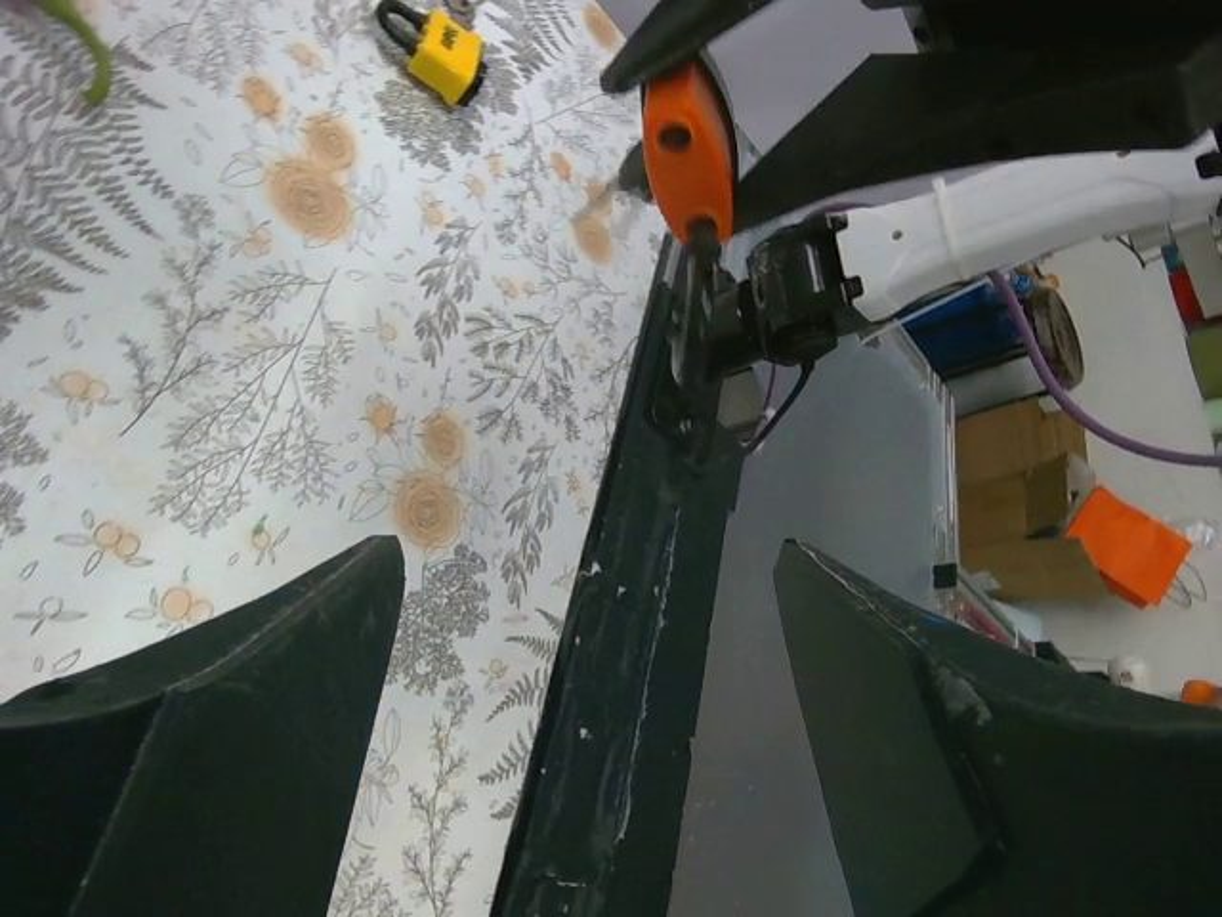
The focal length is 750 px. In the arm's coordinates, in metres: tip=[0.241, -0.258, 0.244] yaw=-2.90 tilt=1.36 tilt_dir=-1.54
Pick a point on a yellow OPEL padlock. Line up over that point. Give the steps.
Yellow OPEL padlock: at (443, 48)
Going straight down, the gripper lands at: (198, 664)
Error right in the image: about 0.052 m
Error up in the image: about 0.361 m
Image right, in the arm's axes = (cos(yaw), sin(yaw)) = (cos(-2.90), sin(-2.90)) = (-0.971, -0.239)
Image up, in the arm's axes = (-sin(yaw), cos(yaw)) = (0.239, -0.971)
Move = error right * image right + error up * image up = 0.052 * (-0.971, -0.239) + 0.361 * (0.239, -0.971) = (0.036, -0.363) m
New position = tip + move = (0.241, -0.258) + (0.036, -0.363) = (0.277, -0.621) m
Length of the move = sqrt(0.036^2 + (-0.363)^2) = 0.365 m
Lined up to begin with (within 0.02 m)? 0.365 >= 0.02, so no
